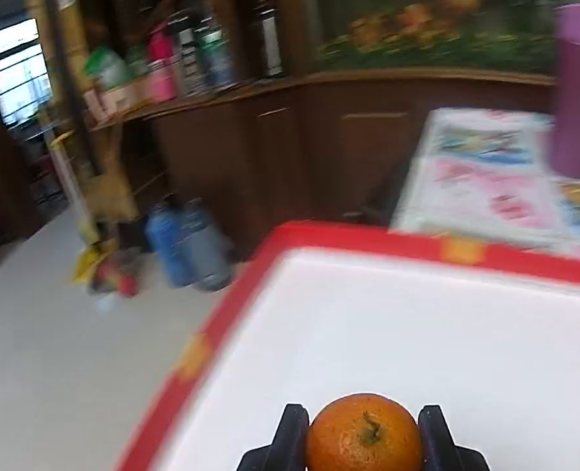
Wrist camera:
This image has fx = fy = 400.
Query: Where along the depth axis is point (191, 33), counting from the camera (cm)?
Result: 150.1
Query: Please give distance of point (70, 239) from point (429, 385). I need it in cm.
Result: 286.7
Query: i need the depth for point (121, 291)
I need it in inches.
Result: 68.6
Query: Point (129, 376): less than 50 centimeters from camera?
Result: no
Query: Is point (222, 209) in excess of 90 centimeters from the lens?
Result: yes
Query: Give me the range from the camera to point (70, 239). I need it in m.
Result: 2.544
